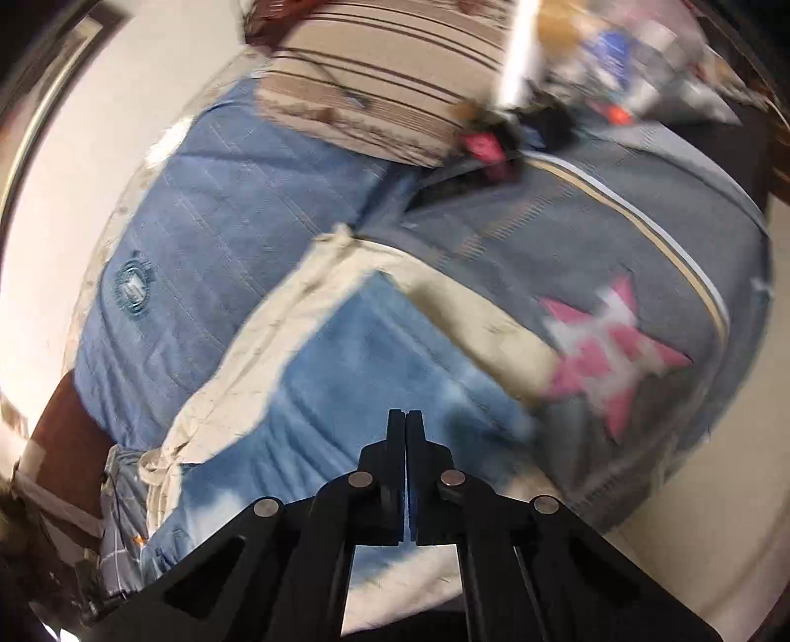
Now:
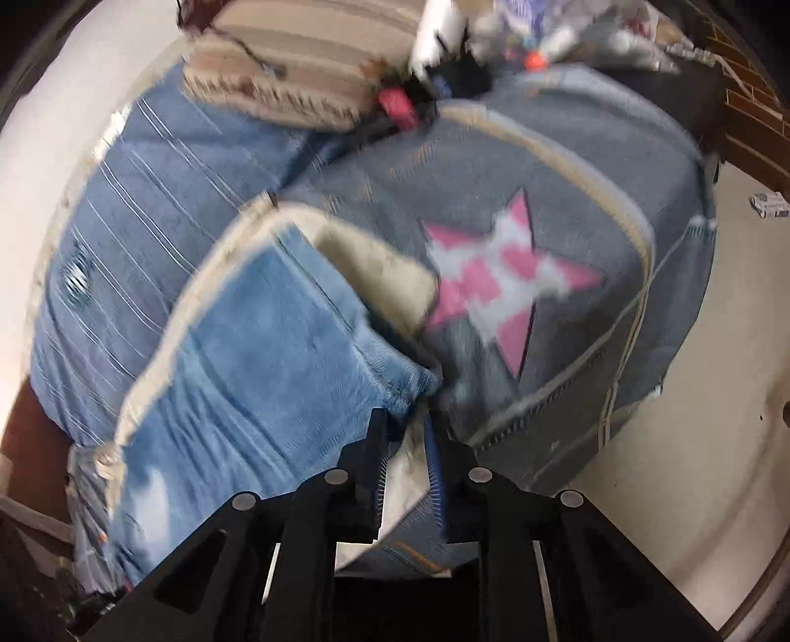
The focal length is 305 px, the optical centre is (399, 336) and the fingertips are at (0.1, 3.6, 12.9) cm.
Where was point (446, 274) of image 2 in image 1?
[565, 351]
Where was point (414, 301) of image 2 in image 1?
[534, 373]
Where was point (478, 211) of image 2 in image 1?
[587, 286]
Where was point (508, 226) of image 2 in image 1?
[616, 306]
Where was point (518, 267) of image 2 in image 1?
[625, 348]
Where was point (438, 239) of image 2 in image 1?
[557, 316]
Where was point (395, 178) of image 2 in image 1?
[501, 239]
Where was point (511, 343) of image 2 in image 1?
[618, 417]
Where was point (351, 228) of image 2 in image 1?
[463, 291]
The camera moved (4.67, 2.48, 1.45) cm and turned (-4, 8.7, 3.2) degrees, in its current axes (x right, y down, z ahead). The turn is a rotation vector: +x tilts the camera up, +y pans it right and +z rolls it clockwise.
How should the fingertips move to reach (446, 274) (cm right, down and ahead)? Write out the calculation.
Match in image 1: (565, 351)
Lens distortion: too large to triangulate
Depth ≈ 15.9 cm
Right of the camera = (x - centre x) * depth / focal length = (446 - 399) * 15.9 / 305 = 2.5 cm
Down from the camera = (y - centre y) * depth / focal length = (274 - 336) * 15.9 / 305 = -3.2 cm
From the fingertips = (right, down, depth) - fingertips = (2.5, -3.2, 15.9) - (0.1, 3.6, 12.9) = (2.4, -6.8, 3.0) cm
Would the fingertips close on that exact spot? no
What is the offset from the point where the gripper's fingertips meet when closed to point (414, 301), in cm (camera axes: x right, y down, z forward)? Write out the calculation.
Match in image 1: (534, 373)
Lens distortion: too large to triangulate
Depth ≈ 16.1 cm
Right of the camera = (x - centre x) * depth / focal length = (414 - 399) * 16.1 / 305 = 0.8 cm
Down from the camera = (y - centre y) * depth / focal length = (301 - 336) * 16.1 / 305 = -1.8 cm
From the fingertips = (right, down, depth) - fingertips = (0.8, -1.8, 16.1) - (0.1, 3.6, 12.9) = (0.7, -5.4, 3.2) cm
Would the fingertips close on that exact spot? no
